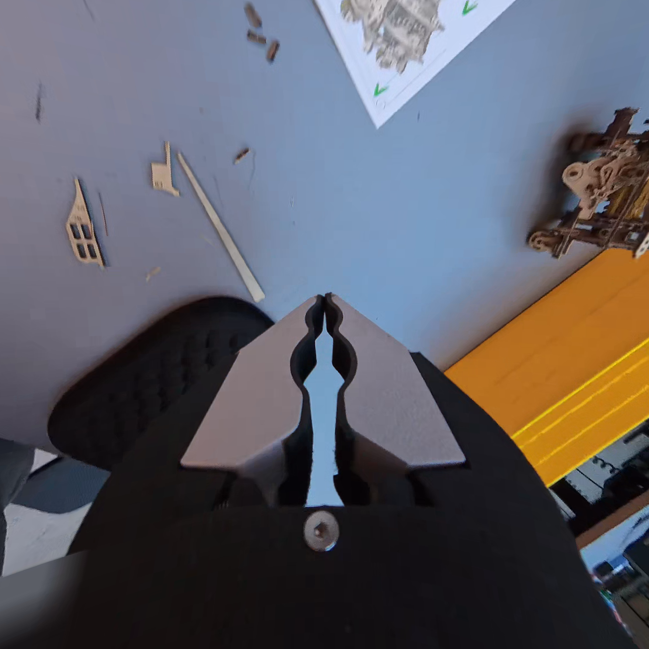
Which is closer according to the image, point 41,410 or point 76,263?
point 76,263

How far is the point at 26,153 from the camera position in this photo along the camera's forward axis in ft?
0.481

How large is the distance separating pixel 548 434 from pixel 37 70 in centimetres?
59.1

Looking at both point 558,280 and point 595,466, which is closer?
point 558,280

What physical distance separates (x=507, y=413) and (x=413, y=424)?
0.864 feet

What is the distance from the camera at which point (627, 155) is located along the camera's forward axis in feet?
0.691

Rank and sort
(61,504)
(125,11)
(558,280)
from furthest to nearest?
(61,504)
(558,280)
(125,11)

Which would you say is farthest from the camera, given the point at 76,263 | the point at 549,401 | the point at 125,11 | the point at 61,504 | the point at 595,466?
the point at 595,466

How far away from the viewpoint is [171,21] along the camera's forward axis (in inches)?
5.49

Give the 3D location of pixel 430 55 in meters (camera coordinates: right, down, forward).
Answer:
(0.065, -0.164, 0.180)

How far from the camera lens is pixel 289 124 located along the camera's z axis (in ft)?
0.577

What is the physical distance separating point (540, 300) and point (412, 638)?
1.274 feet

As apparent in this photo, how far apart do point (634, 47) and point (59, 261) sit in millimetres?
425

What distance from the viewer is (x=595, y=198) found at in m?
0.228

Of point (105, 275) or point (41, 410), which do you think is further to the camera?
point (41, 410)

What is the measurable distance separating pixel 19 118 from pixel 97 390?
0.154 m

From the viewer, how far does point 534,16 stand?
18.8 centimetres

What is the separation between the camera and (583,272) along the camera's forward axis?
0.330 meters

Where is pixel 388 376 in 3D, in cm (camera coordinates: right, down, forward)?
(1.9, 1.5, 8.7)

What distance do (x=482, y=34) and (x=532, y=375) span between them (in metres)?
0.275

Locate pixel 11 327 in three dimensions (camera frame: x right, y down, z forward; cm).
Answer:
(-19.0, 0.2, 18.3)

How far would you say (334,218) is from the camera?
0.214m

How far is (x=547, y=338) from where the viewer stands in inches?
12.00
